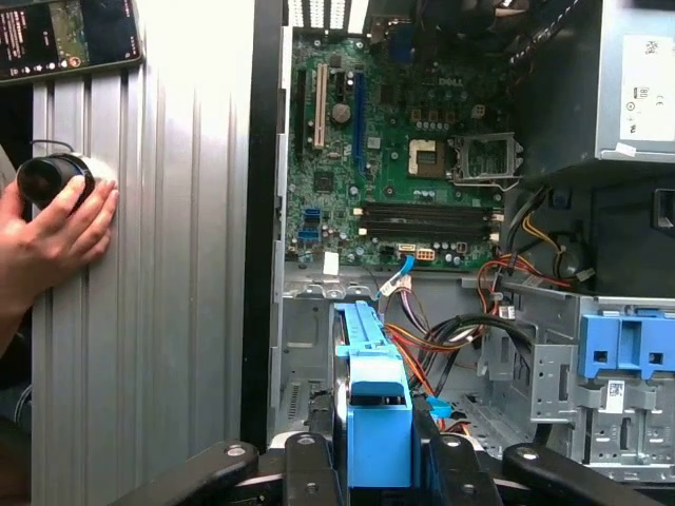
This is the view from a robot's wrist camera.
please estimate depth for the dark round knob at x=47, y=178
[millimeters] 409mm
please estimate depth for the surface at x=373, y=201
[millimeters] 455mm
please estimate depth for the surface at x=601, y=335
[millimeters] 308mm
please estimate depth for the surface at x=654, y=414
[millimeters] 321mm
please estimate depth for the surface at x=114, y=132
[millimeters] 458mm
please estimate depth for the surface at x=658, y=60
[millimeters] 314mm
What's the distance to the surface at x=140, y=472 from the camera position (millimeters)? 468mm
